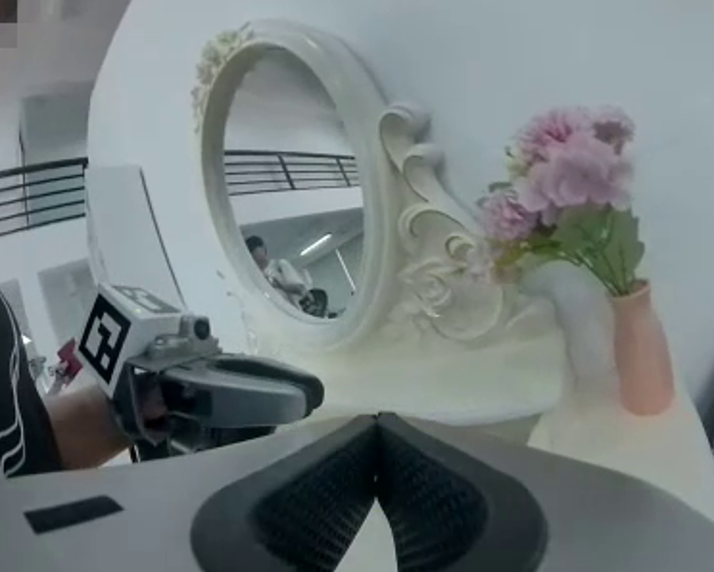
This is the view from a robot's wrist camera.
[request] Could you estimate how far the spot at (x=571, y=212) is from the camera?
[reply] Approx. 15.6cm
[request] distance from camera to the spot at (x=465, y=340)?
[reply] Approx. 36.2cm
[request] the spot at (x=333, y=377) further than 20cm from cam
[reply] Yes
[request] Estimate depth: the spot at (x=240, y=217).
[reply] Approx. 69.6cm
